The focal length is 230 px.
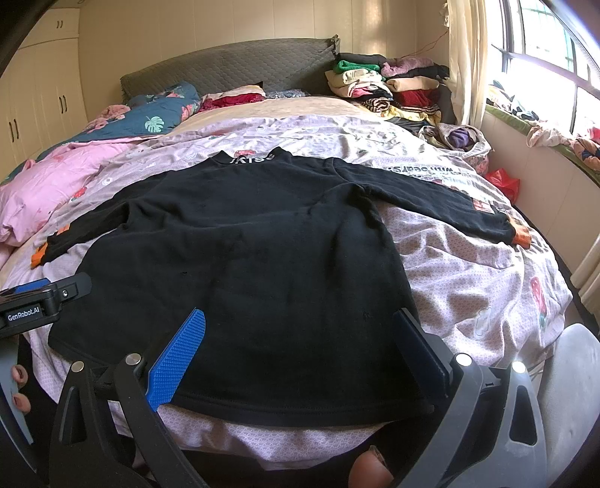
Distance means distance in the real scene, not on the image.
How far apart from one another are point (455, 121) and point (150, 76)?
108.26 inches

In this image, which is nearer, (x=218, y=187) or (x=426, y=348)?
(x=426, y=348)

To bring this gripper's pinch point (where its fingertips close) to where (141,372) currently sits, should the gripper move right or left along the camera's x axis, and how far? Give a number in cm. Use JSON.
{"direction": "left", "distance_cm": 5.5}

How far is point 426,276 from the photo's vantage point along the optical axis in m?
0.216

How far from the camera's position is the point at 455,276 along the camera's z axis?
21.0 cm

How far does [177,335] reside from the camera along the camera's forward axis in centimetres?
8.1

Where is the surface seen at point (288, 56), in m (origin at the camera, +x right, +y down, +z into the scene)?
(-0.082, -1.703, 1.537)

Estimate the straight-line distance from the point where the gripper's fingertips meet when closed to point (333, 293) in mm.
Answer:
81

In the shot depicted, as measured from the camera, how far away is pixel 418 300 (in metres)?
0.199

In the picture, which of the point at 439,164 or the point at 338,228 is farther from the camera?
the point at 439,164

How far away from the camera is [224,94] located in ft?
4.913

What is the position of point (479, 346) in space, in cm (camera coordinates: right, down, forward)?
(17.0, 9.4, 15.1)

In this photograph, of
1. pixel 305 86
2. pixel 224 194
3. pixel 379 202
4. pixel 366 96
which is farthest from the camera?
pixel 305 86

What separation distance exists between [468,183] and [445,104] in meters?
1.607

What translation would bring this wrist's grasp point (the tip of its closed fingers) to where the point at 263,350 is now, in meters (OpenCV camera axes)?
(-0.029, 0.047, 0.042)

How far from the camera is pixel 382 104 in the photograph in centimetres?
136.0

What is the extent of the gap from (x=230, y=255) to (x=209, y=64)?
220.3cm

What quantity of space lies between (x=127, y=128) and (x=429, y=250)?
4.000 feet

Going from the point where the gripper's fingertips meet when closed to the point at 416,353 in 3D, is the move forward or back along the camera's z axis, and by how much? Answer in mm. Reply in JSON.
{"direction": "back", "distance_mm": 50}

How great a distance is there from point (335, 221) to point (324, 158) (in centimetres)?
21.5

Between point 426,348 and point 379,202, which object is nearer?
point 426,348

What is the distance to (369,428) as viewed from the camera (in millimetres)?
135

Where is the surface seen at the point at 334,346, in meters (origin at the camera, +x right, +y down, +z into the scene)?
(0.029, 0.080, 0.172)

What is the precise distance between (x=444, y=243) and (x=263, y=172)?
32.1 centimetres

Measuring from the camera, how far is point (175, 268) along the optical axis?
0.226m

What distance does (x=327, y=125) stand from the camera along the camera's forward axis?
69.5 cm

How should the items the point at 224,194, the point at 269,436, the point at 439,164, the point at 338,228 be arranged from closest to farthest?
1. the point at 269,436
2. the point at 338,228
3. the point at 224,194
4. the point at 439,164
